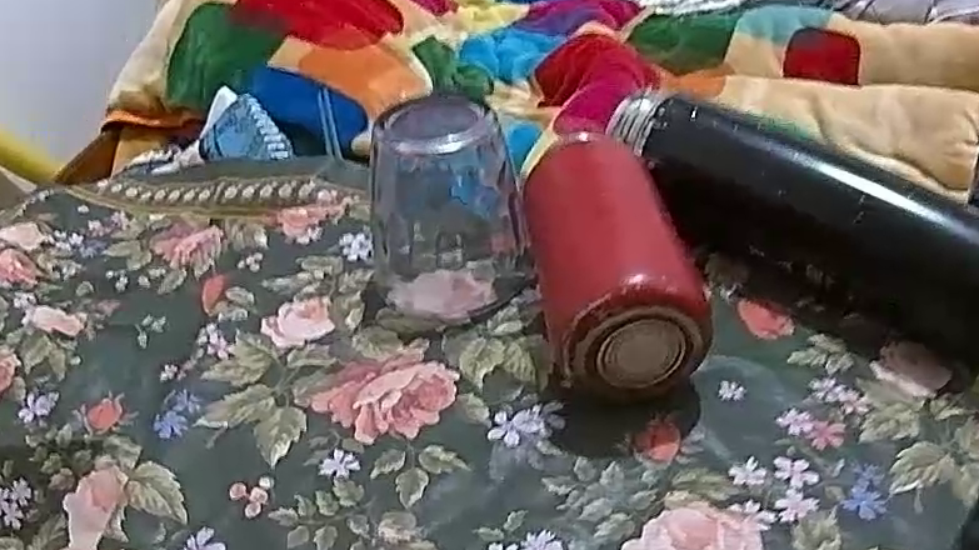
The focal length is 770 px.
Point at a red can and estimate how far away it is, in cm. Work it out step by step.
Position in the image: (620, 280)
Endpoints: (539, 279), (690, 252)
Apparent size = √((690 - 539)² + (279 - 252)²) = 153 px
Actual size ≈ 5.5 cm
Depth = focal length × actual size / apparent size = 770 × 5.5 / 153 = 27.7 cm
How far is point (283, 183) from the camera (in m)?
0.540
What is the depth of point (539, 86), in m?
0.713
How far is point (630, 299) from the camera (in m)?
0.251
